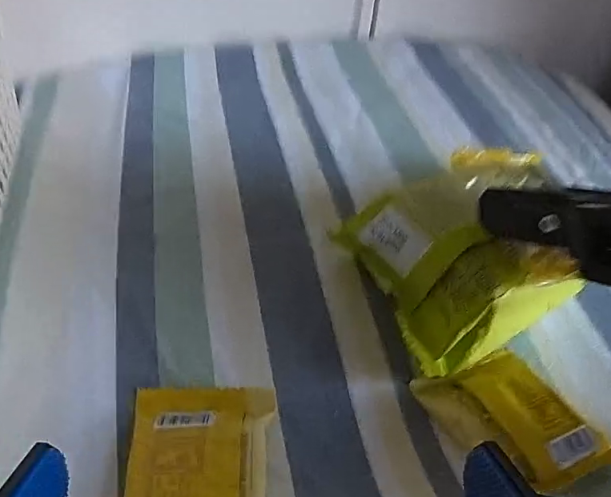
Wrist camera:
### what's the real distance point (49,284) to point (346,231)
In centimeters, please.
roughly 13.9 cm

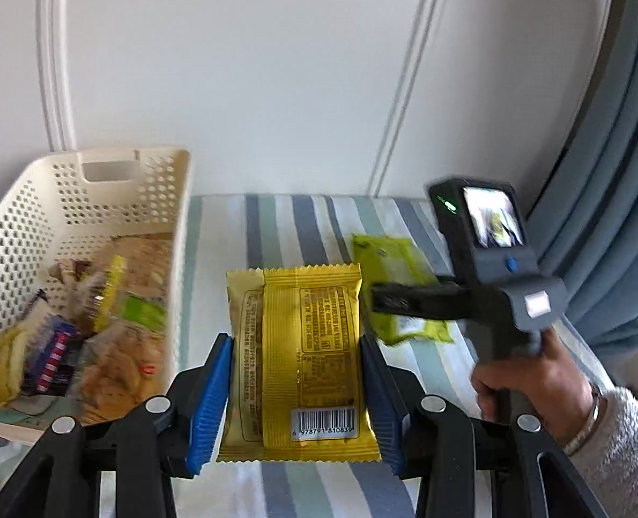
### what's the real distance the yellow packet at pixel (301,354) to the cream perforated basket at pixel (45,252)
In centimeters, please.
roughly 34.3 cm

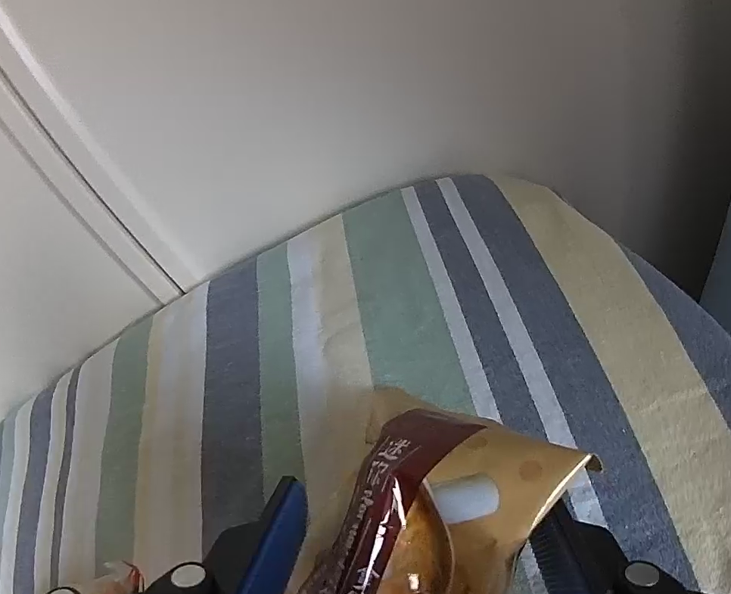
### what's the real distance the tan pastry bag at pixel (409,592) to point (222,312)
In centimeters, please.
roughly 17.6 cm

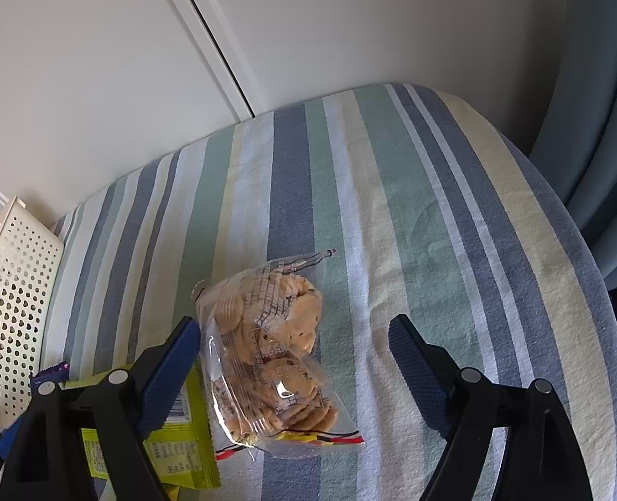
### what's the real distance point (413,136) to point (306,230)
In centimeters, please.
roughly 11.2 cm

